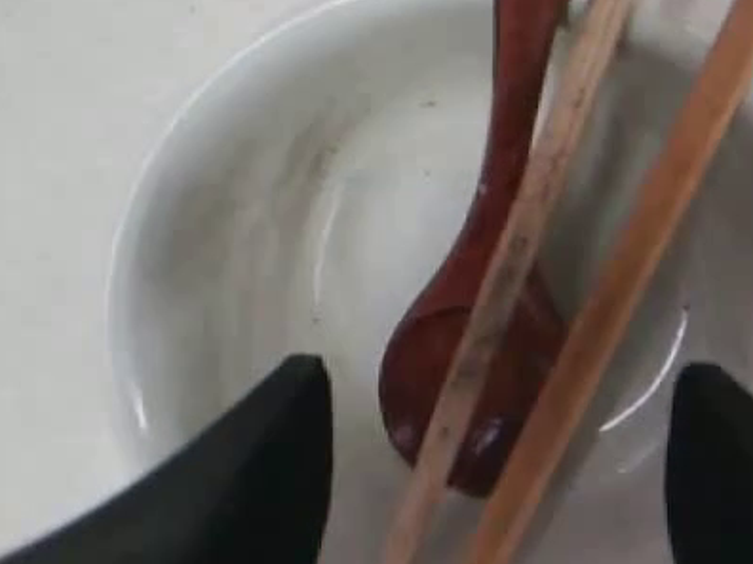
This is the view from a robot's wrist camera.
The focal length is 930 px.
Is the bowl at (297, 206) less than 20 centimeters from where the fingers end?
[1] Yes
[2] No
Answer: [1] Yes
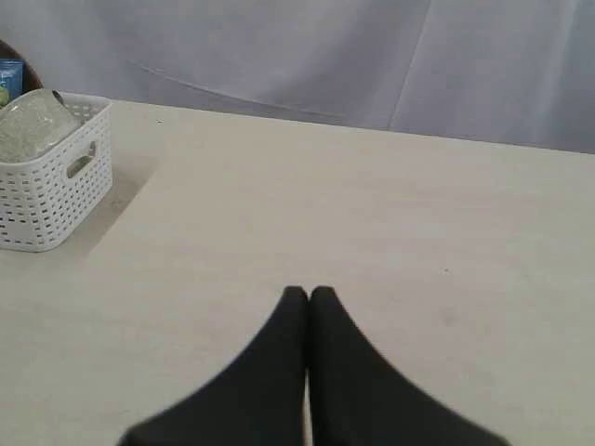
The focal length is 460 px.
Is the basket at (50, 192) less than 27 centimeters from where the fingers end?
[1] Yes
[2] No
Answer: [2] No
